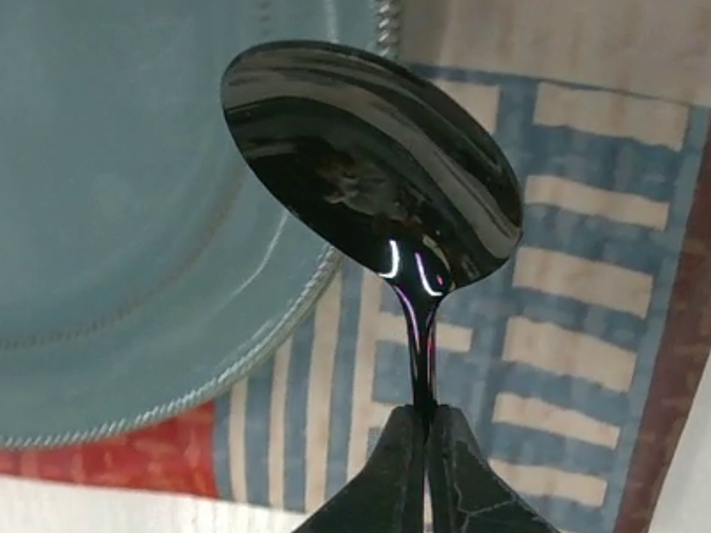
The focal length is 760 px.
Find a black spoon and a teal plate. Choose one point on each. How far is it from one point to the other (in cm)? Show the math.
Black spoon: pixel (365, 148), depth ≈ 11.8 cm
Teal plate: pixel (7, 266), depth ≈ 18.1 cm
Gap in the image plane ≈ 9.2 cm
Depth gap = 18.1 − 11.8 = 6.3 cm
Total distance = √(gap in the image plane² + depth gap²) = √(9.2² + 6.3²) = 11.2 cm
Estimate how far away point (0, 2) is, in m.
0.15
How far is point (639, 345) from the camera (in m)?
0.18
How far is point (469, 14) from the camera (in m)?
0.16
